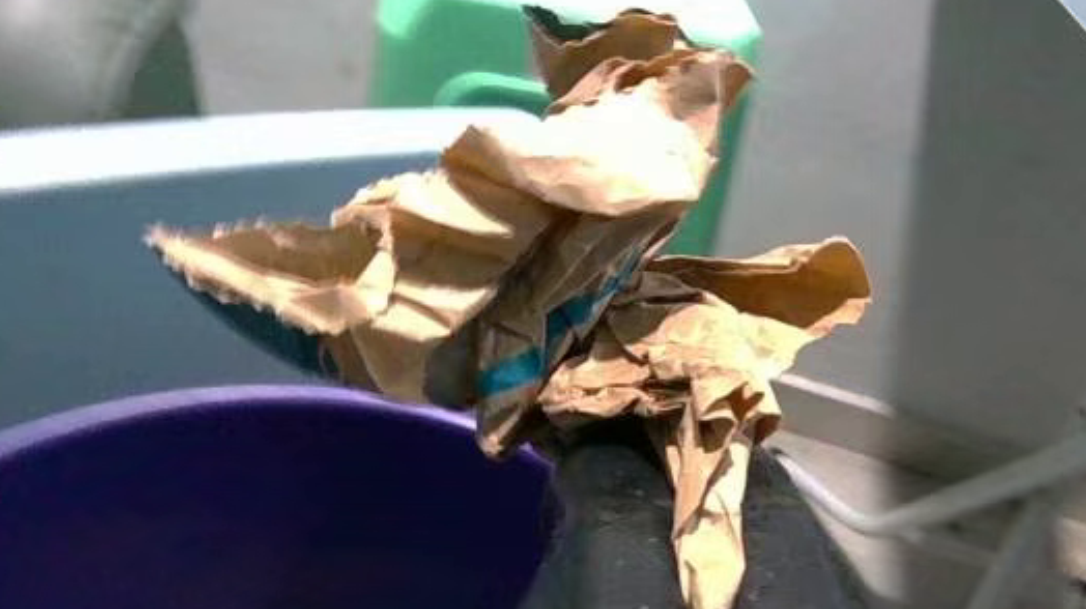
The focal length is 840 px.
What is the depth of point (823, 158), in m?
0.896
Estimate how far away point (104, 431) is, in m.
0.233
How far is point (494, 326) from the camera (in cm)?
9.2
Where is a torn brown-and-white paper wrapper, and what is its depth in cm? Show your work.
Position in the image: (496, 284)
Opposite edges: (454, 406), (707, 49)
Apparent span = √((707 - 454)² + (406 - 49)²) = 438 px
Physical span ≈ 4.9 cm
Depth = focal length × physical span / apparent span = 840 × 4.9 / 438 = 9.4 cm
